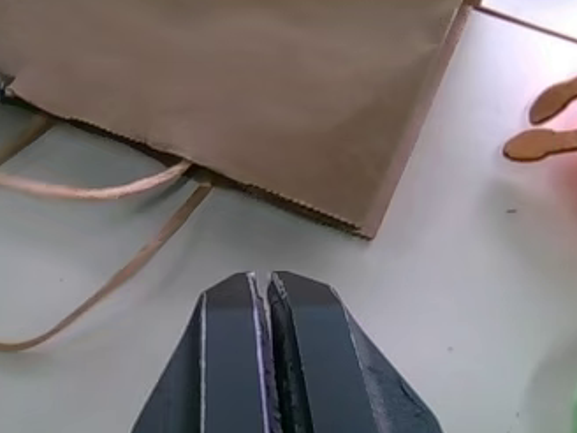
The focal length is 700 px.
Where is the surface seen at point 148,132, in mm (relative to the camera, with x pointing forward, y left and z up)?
(251, 51, 30)

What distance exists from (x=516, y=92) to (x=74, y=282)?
0.196 meters

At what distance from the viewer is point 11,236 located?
0.792 feet

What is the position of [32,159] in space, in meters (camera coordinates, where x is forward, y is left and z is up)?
(0.264, 0.100, 0.023)

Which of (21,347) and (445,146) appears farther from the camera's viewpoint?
(445,146)

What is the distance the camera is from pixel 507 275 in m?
0.248

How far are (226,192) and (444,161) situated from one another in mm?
85

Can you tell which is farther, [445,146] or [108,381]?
[445,146]

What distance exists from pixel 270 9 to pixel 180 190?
0.076 metres

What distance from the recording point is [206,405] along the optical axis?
67mm

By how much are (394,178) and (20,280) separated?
0.137 m

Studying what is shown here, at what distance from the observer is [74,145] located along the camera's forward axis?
0.888 feet

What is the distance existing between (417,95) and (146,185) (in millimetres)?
101

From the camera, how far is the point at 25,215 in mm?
248

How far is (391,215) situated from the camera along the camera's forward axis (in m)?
0.260

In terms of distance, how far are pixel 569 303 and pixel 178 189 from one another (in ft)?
0.462

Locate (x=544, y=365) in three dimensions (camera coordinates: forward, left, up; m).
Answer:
(0.229, -0.080, -0.047)

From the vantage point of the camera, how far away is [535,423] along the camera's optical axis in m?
0.218

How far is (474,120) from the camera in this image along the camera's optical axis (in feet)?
0.957

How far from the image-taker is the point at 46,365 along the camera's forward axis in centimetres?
21.4
